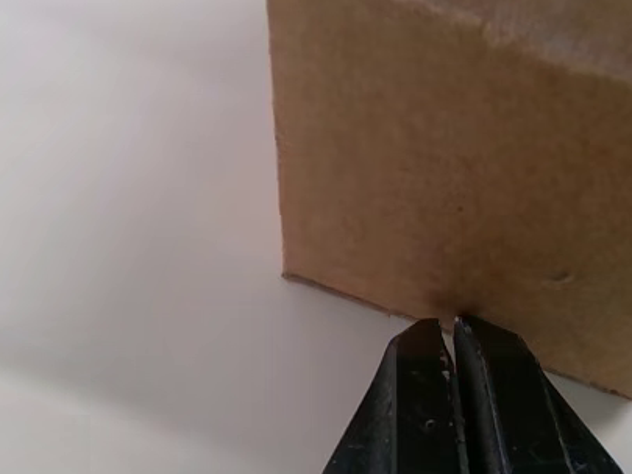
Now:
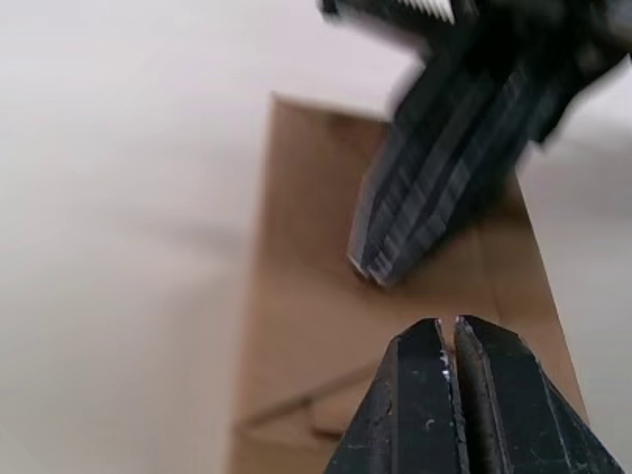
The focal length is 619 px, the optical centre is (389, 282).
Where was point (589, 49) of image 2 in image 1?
moved
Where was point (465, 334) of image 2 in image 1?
on the gripper
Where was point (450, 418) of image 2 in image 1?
on the gripper
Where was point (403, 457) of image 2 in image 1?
on the gripper
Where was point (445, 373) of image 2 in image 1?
on the gripper
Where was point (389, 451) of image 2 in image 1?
on the gripper
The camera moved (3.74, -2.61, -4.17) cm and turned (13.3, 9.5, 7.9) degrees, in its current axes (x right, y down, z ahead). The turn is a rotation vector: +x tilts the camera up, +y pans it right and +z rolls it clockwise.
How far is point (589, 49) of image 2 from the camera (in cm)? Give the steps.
In image 1: it moved, so can't triangulate
Depth by eye ≈ 13.8 cm
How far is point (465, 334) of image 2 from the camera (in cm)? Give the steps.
In image 1: it moves with the camera, so can't triangulate
Depth by eye ≈ 8.7 cm
